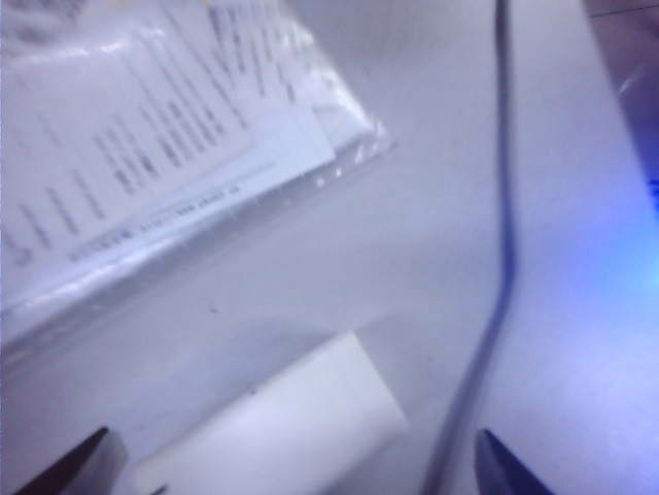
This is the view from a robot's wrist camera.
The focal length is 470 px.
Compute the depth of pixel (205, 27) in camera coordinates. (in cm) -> Roughly 18.9 cm.
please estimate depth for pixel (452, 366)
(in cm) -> Roughly 16.7 cm.
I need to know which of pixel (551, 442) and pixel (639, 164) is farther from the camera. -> Pixel (639, 164).
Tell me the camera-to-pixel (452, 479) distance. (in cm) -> Roughly 15.8 cm.
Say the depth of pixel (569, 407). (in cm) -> Roughly 16.4 cm.
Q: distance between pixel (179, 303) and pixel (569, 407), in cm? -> Roughly 14.3 cm.
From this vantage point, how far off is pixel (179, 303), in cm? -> Roughly 17.1 cm.
